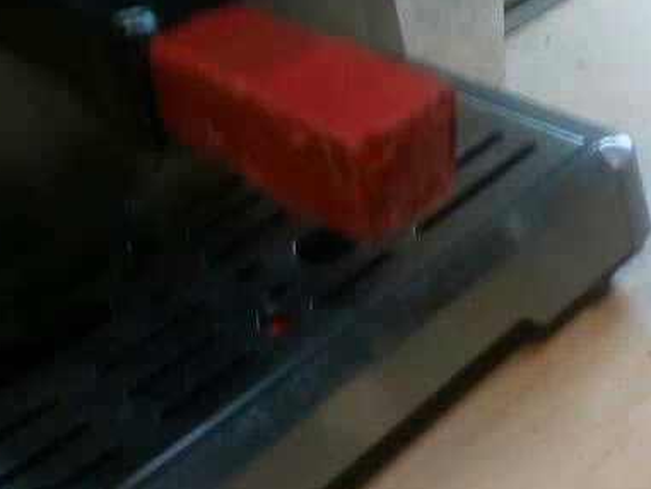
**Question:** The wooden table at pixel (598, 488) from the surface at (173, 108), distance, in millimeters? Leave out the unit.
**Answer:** 210

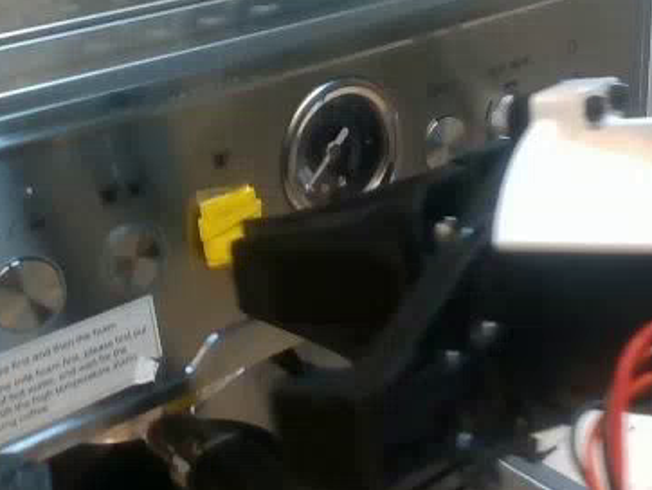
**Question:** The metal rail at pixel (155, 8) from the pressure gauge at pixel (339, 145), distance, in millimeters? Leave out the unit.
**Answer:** 68

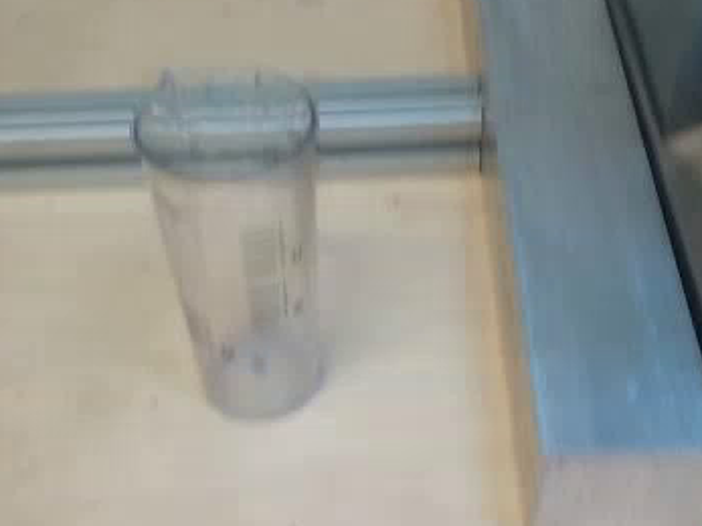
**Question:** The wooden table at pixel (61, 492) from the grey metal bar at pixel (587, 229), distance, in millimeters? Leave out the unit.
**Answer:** 185

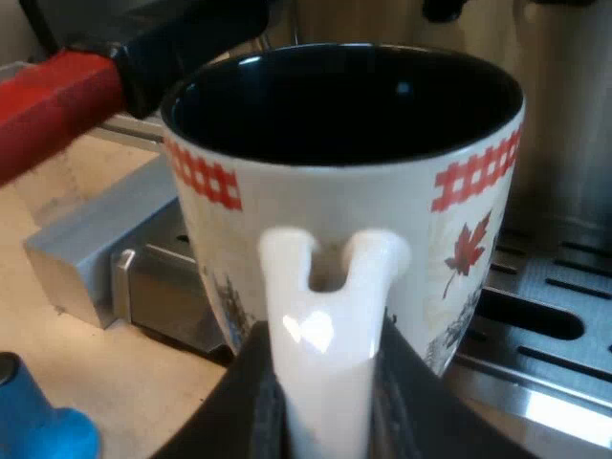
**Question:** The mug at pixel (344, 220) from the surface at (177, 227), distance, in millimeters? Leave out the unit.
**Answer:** 250

